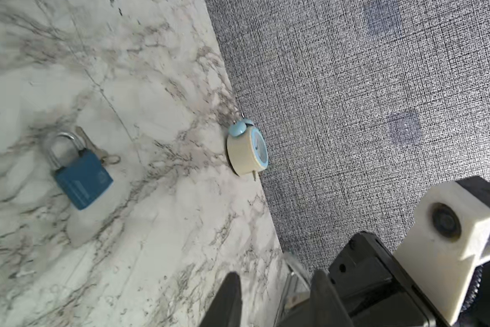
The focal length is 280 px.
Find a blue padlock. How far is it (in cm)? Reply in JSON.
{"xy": [83, 179], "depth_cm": 23.7}
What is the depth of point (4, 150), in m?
0.202
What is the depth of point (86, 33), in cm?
29.6
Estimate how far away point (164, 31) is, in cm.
43.4
